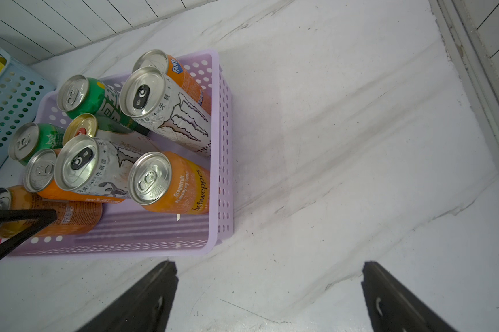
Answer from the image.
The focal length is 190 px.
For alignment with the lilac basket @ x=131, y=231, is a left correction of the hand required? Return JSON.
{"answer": true}

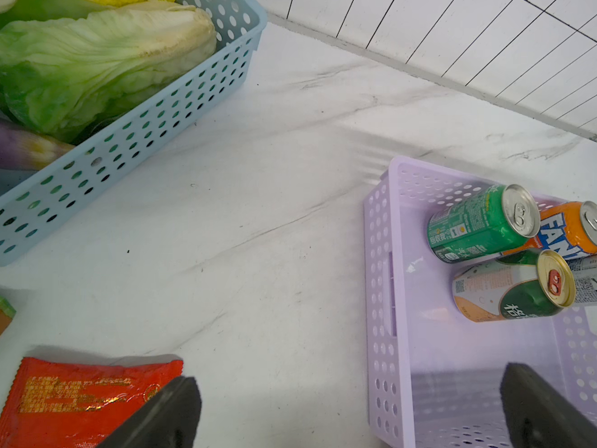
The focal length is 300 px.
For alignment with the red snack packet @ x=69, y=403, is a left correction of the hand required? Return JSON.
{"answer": true}

